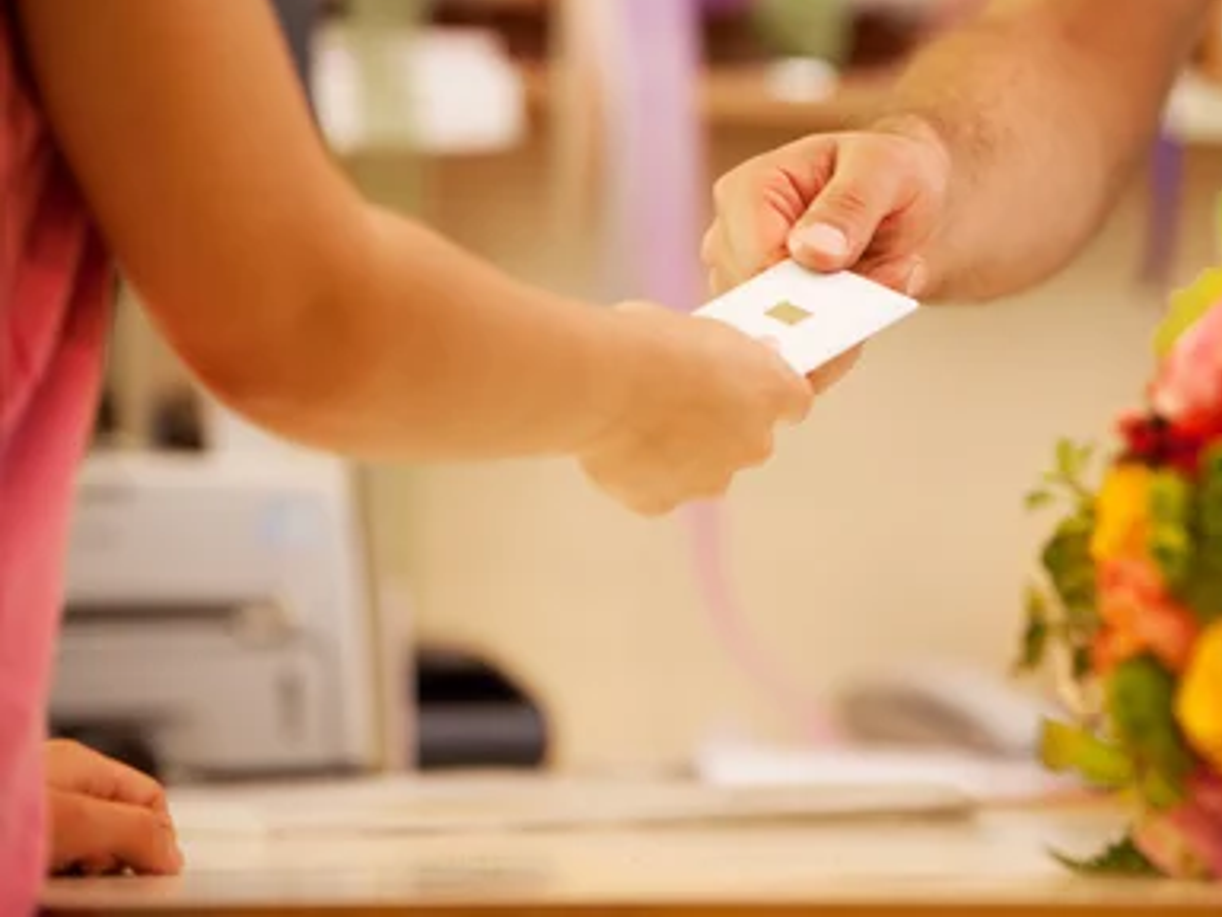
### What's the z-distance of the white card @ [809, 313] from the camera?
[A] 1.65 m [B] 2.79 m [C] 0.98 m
A

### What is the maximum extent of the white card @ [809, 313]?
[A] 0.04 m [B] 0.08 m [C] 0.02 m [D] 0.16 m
B

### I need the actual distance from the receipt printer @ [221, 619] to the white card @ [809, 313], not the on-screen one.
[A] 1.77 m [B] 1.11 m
B

